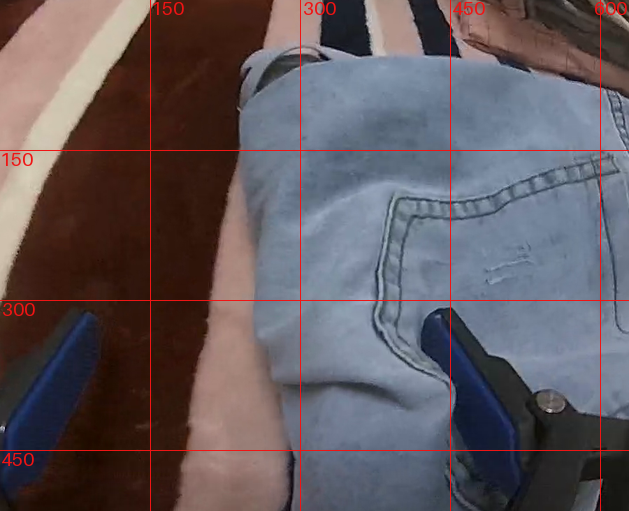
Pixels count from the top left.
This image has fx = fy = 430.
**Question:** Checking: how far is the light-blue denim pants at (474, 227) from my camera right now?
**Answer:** The range from the camera to the light-blue denim pants at (474, 227) is 12.7 cm.

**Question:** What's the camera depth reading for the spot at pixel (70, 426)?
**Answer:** Measured from the camera, the spot at pixel (70, 426) is 10.9 cm away.

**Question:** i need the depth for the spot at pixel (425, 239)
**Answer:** The spot at pixel (425, 239) lies at roughly 12.4 cm from the camera.

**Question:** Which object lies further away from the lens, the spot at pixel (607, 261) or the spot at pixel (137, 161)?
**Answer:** In this photo, of the spot at pixel (607, 261) and the spot at pixel (137, 161), the more distant one is the spot at pixel (137, 161).

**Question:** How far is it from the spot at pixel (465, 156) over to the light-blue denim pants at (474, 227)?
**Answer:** A string stretched from the spot at pixel (465, 156) to the light-blue denim pants at (474, 227) would measure 2.4 cm.

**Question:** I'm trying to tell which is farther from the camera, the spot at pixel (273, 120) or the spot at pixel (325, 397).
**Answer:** Between the spot at pixel (273, 120) and the spot at pixel (325, 397), the object deeper in the scene is the spot at pixel (273, 120).

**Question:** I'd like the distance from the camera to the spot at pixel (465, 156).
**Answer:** Seen from the camera, the spot at pixel (465, 156) lies at a depth of 13.3 cm.

